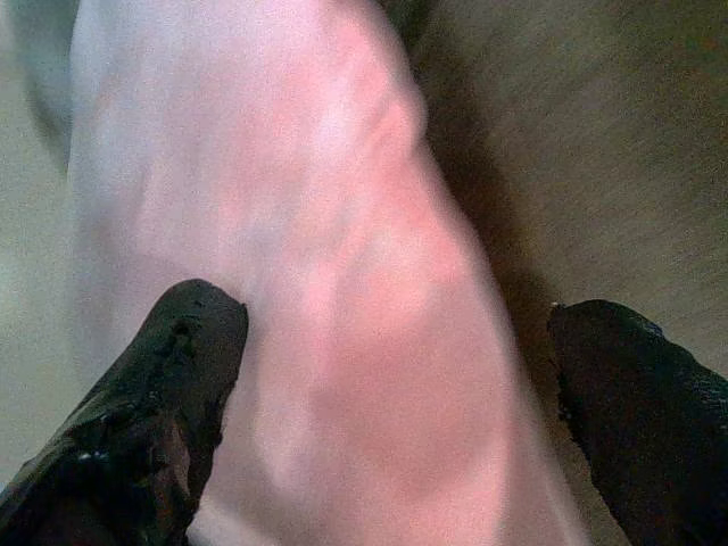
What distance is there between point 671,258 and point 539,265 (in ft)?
0.11

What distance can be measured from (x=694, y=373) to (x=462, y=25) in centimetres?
13.0

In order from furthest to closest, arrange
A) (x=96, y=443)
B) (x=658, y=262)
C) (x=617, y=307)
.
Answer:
1. (x=658, y=262)
2. (x=617, y=307)
3. (x=96, y=443)

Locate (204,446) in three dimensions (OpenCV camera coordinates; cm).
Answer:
(-2.7, 3.0, 7.8)

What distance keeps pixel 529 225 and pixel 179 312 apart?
0.10 meters

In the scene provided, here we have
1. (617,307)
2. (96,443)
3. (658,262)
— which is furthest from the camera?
(658,262)

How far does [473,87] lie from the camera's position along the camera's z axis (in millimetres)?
150

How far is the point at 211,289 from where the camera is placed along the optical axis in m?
0.09

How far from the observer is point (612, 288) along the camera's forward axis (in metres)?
0.14

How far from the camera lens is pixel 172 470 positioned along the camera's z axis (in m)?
0.07

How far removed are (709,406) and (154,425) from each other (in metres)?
0.07

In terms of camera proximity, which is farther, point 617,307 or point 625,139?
point 625,139

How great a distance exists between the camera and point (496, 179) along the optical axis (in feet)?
0.48

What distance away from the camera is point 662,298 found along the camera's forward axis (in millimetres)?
130

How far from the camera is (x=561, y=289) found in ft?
0.46

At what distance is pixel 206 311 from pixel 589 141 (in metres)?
0.12

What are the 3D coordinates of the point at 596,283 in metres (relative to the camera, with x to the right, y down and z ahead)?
(0.068, 0.004, 0.137)

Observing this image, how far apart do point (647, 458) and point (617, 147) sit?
0.10 metres

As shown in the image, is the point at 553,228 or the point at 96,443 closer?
the point at 96,443

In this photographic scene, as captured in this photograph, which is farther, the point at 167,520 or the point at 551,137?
the point at 551,137

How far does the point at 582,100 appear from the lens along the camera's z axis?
0.444 feet

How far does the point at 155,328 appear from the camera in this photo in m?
0.08

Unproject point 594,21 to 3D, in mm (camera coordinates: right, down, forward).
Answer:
(67, -73, 136)
